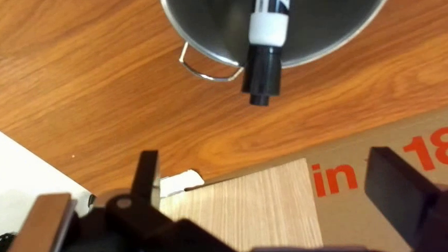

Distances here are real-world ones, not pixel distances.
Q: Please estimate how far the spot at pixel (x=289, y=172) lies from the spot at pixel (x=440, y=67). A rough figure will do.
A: I'd say 14 cm.
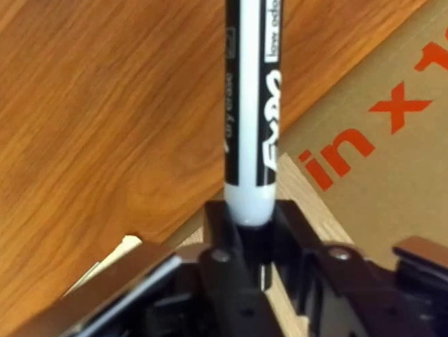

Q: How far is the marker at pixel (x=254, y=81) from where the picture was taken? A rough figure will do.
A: The camera is 15 cm from the marker at pixel (x=254, y=81).
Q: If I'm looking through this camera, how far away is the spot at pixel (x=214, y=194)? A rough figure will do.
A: Close to 29 cm.
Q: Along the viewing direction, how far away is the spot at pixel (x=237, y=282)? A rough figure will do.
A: Approximately 11 cm.
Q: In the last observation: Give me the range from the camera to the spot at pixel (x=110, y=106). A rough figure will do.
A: Maybe 24 cm.
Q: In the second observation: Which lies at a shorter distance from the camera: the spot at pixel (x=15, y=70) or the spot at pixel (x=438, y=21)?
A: The nearer one is the spot at pixel (x=15, y=70).
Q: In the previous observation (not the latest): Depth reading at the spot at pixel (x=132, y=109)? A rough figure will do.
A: Somewhere near 31 cm.
